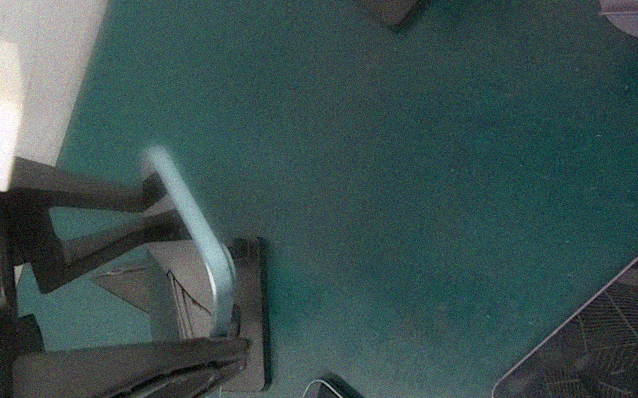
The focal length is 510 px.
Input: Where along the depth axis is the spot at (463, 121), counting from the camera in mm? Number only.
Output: 360
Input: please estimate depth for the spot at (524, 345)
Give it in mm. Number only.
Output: 318
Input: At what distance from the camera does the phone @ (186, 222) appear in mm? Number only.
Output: 167
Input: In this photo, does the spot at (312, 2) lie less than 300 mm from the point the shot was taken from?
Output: No
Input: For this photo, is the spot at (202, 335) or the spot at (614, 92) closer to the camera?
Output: spot at (202, 335)
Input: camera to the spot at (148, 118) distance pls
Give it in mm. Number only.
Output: 537
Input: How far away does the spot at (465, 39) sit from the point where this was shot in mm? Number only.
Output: 370
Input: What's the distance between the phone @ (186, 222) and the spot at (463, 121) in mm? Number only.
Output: 242
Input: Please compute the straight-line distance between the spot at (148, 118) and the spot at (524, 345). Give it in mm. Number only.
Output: 405
